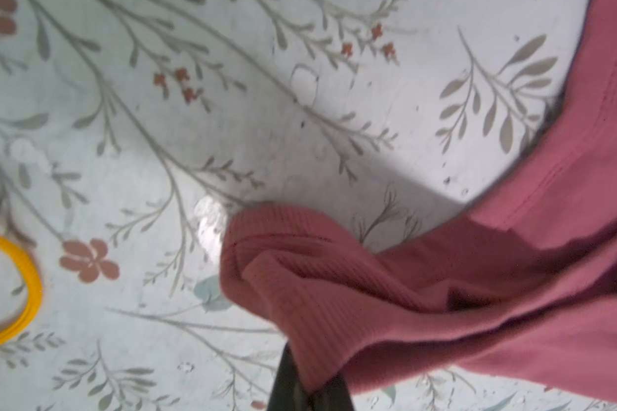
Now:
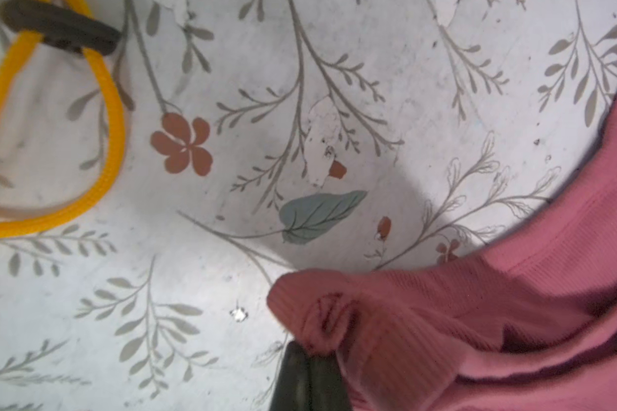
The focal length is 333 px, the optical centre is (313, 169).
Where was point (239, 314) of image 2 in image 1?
[186, 367]
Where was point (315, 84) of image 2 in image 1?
[191, 188]
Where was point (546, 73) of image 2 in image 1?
[442, 116]
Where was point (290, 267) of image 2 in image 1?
[218, 328]
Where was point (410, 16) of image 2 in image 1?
[268, 106]
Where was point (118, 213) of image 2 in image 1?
[56, 318]
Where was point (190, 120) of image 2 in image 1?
[88, 242]
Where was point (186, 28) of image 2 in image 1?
[54, 176]
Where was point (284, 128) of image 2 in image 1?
[173, 229]
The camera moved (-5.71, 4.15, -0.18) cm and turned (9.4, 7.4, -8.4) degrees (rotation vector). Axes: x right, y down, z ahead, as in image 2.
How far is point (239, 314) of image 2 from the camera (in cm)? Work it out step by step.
Match in image 1: (186, 367)
Lens distortion: small, but non-square pixels can throw off triangulation
Depth by eye ≈ 12.1 cm
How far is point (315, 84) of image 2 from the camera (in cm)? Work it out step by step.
Match in image 1: (191, 188)
Lens distortion: small
Corrected for the turn = (191, 188) rotated by (-9.4, -7.4, 8.4) degrees = (131, 223)
Parallax in x = 131 − 315 = -184 px
Pixels from centre = 131 − 313 = -182 px
Depth = (focal length × move right − pixels from centre × move ahead) ÷ parallax = (333 × (-5.71) − (-182) × (-0.18)) ÷ (-184) = (-1901.43 − 32.76) ÷ (-184) = -1934.19 ÷ (-184) = 10.5 cm
